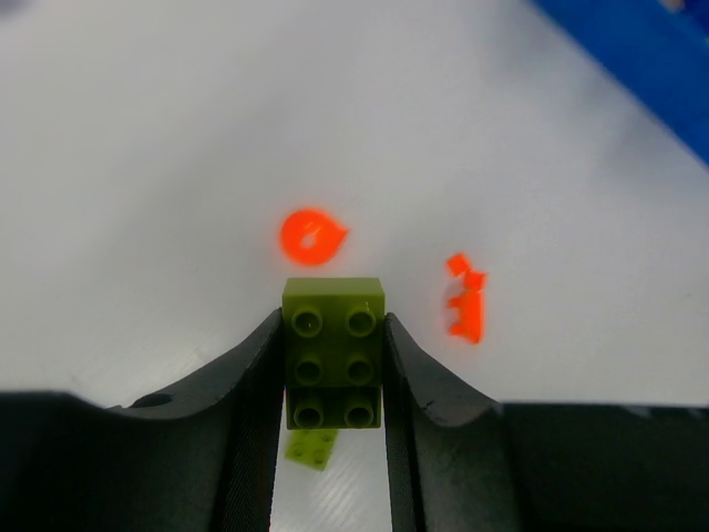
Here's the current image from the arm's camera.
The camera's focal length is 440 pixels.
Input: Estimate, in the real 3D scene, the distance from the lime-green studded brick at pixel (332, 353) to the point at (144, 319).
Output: 9.7 inches.
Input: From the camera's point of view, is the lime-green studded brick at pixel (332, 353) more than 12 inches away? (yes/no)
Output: No.
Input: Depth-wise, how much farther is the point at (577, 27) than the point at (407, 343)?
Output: 13.9 inches.
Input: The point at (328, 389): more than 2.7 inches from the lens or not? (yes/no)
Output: Yes.
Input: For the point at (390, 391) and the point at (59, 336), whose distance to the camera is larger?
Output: The point at (59, 336).
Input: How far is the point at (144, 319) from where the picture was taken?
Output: 13.0 inches.
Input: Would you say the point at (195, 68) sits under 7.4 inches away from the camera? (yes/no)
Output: No.
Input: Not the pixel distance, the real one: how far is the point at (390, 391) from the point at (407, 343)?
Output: 0.5 inches.
